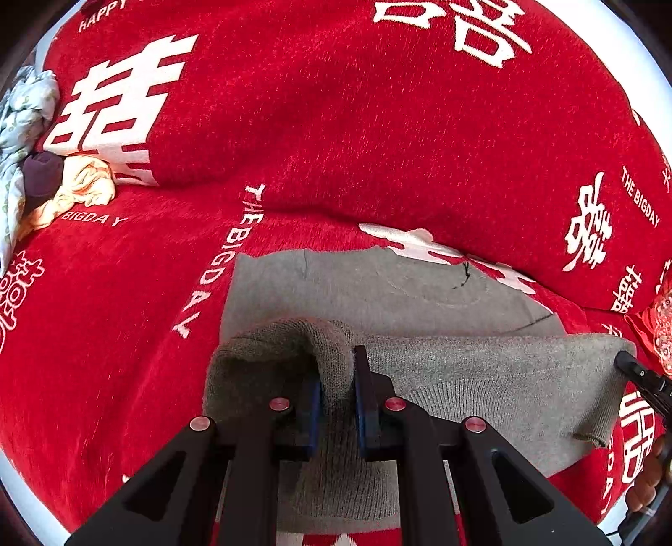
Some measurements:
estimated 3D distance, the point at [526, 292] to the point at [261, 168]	47 cm
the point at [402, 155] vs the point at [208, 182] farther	The point at [208, 182]
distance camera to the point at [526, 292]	37 cm
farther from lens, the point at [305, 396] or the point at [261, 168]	The point at [261, 168]
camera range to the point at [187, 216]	34 cm
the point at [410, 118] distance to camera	25 cm
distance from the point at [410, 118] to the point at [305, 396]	31 cm
